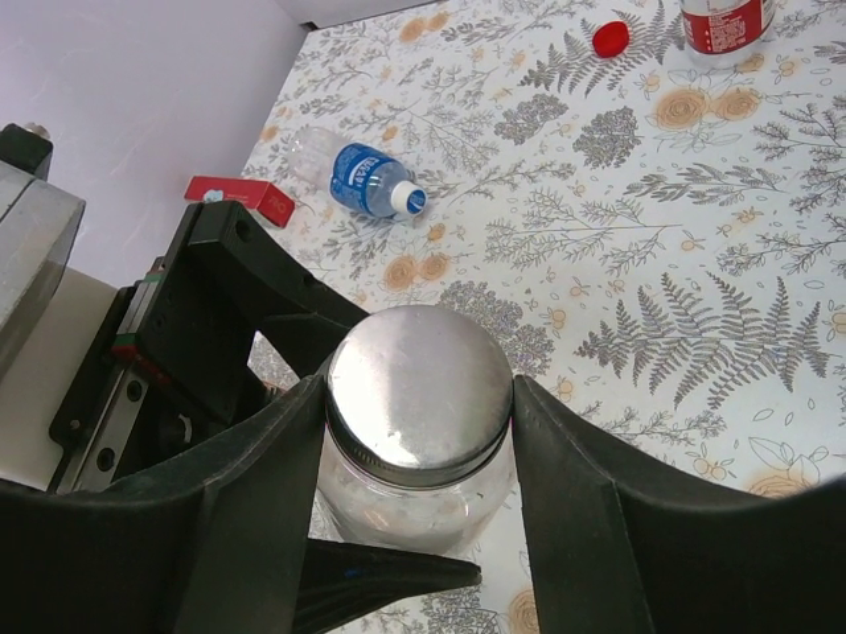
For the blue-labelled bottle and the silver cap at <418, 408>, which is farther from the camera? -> the blue-labelled bottle
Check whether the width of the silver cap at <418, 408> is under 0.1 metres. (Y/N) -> Y
